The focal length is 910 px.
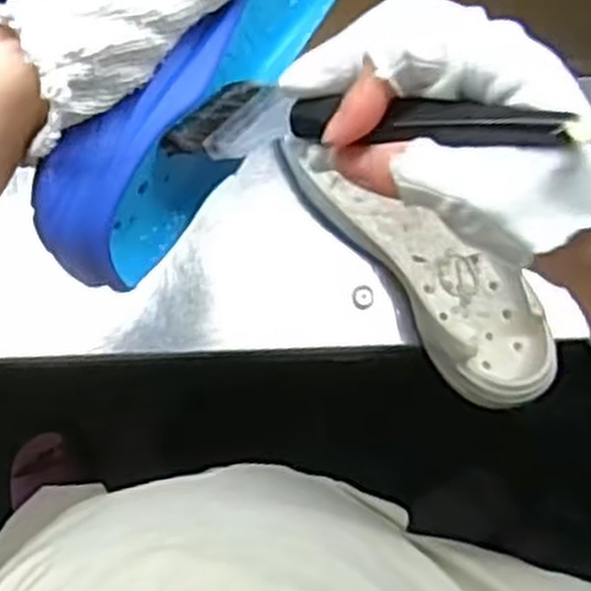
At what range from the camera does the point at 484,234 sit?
297mm

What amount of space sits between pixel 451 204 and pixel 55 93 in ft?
0.440

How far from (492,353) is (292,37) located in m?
0.360

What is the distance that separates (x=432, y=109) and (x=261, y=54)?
0.327 ft

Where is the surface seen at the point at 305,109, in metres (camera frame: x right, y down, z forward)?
(0.004, -0.070, 0.338)

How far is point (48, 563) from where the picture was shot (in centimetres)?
29.2

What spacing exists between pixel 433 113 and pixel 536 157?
3.7cm

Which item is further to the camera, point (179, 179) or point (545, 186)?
point (179, 179)

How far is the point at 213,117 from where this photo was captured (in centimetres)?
35.9

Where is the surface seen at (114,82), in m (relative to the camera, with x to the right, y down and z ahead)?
(-0.063, -0.075, 0.309)

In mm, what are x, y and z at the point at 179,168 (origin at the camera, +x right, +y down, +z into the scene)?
(-48, -53, 376)

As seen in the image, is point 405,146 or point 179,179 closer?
point 405,146

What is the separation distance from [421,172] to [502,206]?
28 millimetres

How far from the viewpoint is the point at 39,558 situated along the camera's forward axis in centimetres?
29.6

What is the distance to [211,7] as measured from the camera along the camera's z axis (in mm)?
315

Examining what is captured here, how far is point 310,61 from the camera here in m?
0.334

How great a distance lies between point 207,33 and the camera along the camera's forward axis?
324mm

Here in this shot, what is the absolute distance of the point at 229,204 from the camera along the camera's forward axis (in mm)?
1060

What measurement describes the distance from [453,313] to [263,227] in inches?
14.79

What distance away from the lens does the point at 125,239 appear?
1.204 ft
